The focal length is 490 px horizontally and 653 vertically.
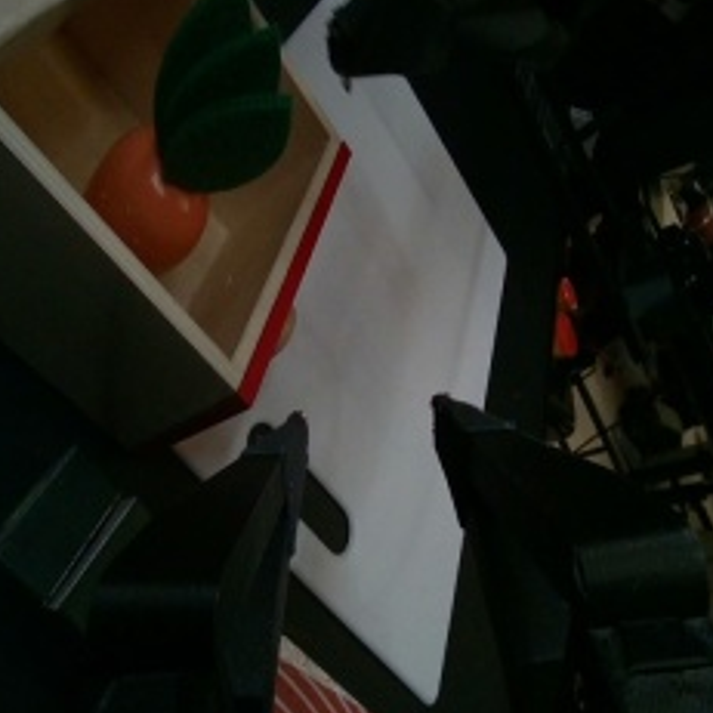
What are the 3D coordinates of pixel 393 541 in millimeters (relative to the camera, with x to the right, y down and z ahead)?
(25, 93, 324)

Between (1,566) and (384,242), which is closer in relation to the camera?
(1,566)

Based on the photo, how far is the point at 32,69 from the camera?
227 mm

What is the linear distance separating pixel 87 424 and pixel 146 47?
0.135 metres

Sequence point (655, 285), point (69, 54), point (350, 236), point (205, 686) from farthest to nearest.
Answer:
point (655, 285), point (350, 236), point (69, 54), point (205, 686)

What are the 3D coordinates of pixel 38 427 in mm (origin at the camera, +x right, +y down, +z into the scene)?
(-133, 22, 203)

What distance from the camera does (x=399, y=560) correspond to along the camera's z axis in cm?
32.4

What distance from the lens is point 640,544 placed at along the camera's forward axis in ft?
0.237

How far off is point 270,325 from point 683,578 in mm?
137

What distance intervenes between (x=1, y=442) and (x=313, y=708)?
15.4 centimetres

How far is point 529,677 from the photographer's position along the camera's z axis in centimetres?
9.9

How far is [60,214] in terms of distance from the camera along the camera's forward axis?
0.141 m

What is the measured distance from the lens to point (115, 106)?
0.821ft

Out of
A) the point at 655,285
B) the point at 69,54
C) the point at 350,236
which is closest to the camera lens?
the point at 69,54

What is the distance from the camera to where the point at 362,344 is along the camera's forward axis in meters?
0.345

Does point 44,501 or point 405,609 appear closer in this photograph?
point 44,501

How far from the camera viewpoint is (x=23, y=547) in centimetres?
15.7

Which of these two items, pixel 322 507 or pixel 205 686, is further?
pixel 322 507

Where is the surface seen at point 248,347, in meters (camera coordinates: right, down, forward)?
(-0.037, -0.002, 0.167)

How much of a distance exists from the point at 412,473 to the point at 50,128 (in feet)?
0.869

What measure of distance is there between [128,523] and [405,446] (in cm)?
21.3

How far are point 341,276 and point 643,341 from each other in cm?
77.9

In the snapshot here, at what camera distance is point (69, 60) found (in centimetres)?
24.0
